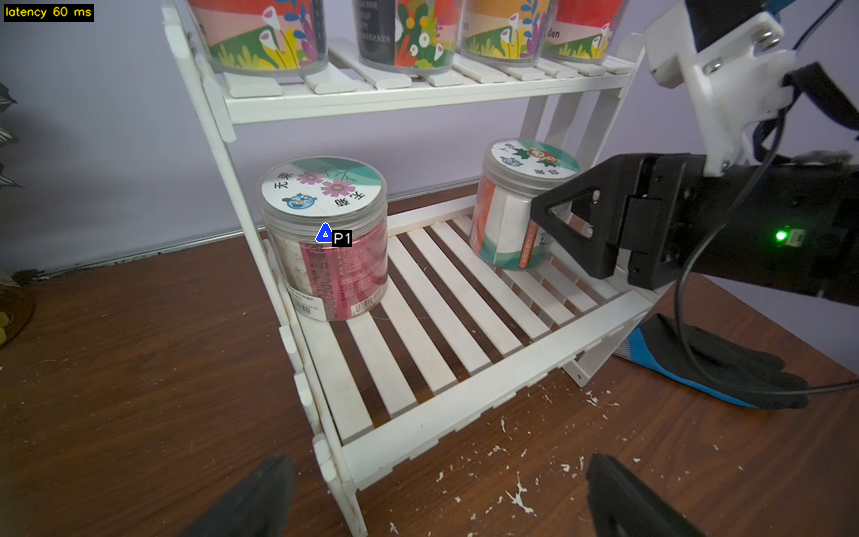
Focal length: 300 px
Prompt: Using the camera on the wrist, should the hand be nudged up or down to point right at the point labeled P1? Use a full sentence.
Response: Aiming the end effector at the point labeled P1 requires, in the camera image, a move up.

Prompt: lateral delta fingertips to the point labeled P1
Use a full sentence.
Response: Laterally, the point labeled P1 lies away from the gripper tips by 6.3 cm to the left.

